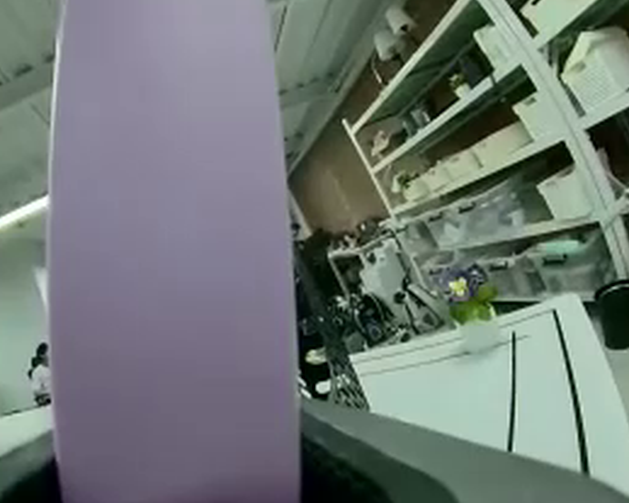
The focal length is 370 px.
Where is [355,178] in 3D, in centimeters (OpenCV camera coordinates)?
(64.6, -108.8, 563.7)

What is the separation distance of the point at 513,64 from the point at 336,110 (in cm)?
359.0

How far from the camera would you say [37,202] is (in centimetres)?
297.1

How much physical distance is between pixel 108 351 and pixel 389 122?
4.326m

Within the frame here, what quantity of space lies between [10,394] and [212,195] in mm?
6473

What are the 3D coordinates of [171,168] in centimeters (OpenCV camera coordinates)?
(-2.6, -1.5, 6.3)

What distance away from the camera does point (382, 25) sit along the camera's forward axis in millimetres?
3446

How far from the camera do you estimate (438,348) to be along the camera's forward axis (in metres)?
0.797

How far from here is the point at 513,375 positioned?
0.558 metres

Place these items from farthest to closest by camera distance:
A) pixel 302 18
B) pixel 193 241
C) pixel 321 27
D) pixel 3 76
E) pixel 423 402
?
1. pixel 321 27
2. pixel 302 18
3. pixel 3 76
4. pixel 423 402
5. pixel 193 241

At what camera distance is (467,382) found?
60.8 centimetres

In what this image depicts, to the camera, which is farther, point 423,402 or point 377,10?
point 377,10

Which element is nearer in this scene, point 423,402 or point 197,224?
point 197,224

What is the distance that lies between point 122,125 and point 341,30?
177.71 inches

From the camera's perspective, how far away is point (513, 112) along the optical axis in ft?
8.959

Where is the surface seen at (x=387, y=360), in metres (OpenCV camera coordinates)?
(0.169, 0.245, 0.850)

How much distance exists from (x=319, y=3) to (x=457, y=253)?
8.565ft

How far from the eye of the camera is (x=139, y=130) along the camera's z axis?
6.1 centimetres

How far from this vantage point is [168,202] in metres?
0.062

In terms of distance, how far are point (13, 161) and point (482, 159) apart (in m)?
4.142

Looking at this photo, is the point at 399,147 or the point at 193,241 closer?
the point at 193,241

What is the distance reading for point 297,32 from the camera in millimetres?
3437

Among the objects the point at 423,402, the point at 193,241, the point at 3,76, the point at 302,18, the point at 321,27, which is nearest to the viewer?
the point at 193,241
